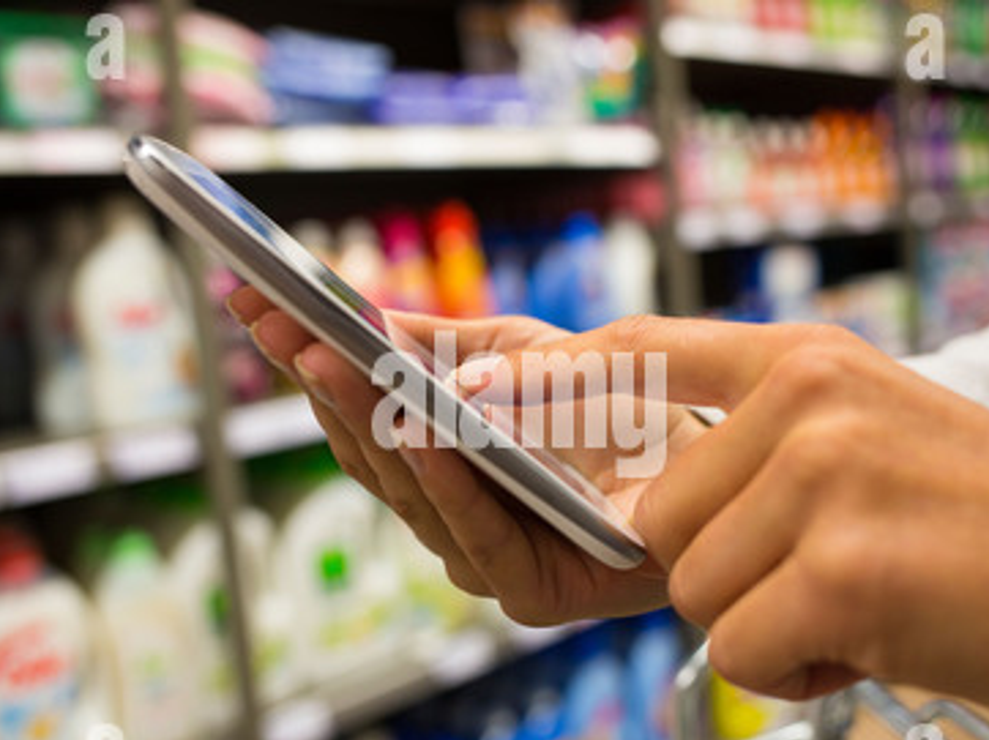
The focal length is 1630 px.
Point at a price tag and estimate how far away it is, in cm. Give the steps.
Pixel: (50, 471)
Opposite edges: (4, 481), (96, 462)
Size in the image = √((96 - 4)² + (481 - 462)²) = 94 px
Actual size ≈ 8.5 cm
Distance = focal length · actual size / size in the image = 1630 · 8.5 / 94 = 147.4 cm
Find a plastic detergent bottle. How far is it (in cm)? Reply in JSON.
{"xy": [25, 670], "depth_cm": 149.6}
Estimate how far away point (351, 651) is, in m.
1.778
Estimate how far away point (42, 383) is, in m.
1.552
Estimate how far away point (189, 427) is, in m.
1.594
